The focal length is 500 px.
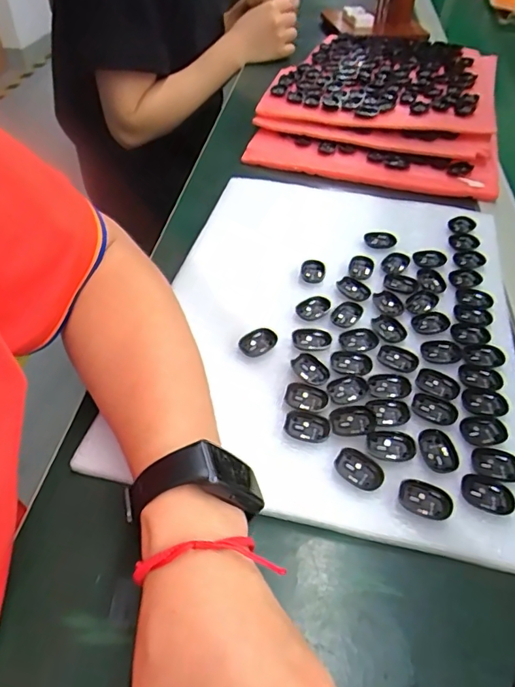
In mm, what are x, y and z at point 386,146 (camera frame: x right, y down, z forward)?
(143, -219, 553)

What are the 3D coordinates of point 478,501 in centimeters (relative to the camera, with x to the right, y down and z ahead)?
(12.1, 8.6, 27.3)

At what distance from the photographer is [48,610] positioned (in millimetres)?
239

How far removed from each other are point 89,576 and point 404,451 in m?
0.184

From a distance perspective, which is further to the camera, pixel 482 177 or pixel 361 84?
pixel 361 84

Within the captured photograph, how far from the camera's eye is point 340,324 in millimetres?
365

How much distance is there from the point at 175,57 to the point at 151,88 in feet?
0.285

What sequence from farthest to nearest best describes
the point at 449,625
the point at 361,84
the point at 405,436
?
the point at 361,84, the point at 405,436, the point at 449,625

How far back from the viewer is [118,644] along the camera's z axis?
232mm

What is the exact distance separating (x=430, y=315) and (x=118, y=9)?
0.725 m

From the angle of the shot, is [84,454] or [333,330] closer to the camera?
[84,454]

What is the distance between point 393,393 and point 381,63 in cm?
54.7

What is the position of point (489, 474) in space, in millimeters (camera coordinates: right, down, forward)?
(132, 75, 284)

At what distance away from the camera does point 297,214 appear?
521mm

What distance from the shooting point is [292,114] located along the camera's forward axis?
592mm

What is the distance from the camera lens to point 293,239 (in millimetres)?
537

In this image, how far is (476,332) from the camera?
362mm

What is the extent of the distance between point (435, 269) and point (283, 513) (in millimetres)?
248

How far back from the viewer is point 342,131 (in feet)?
1.857

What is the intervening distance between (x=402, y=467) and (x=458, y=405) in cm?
6.3

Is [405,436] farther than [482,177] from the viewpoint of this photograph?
No

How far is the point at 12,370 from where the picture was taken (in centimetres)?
22.3

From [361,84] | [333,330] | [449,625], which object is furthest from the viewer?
[361,84]
